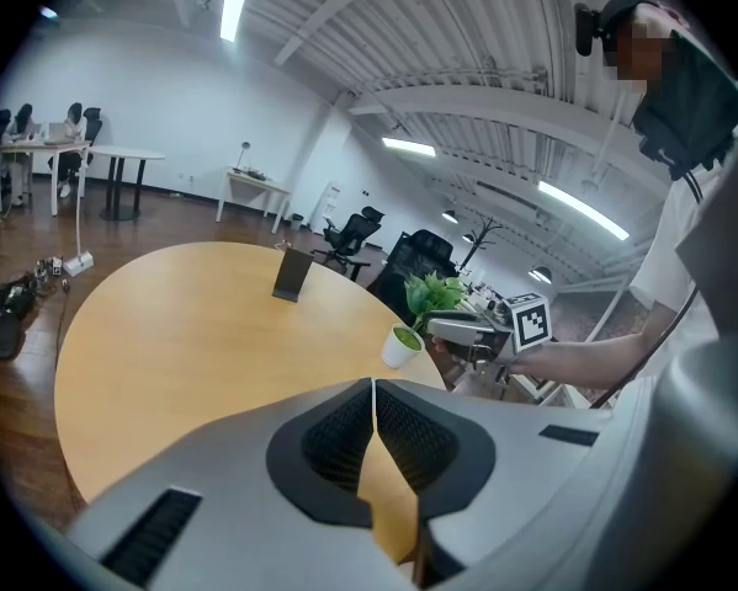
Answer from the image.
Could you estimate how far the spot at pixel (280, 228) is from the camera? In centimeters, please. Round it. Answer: 315 centimeters
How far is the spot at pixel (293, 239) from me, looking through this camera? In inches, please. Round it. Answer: 120 inches
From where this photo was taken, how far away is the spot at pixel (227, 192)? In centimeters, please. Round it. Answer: 260 centimeters
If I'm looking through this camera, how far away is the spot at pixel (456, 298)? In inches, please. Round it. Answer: 17 inches
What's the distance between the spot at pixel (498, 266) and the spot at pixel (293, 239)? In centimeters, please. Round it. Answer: 510 centimeters
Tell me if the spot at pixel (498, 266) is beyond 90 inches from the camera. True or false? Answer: True
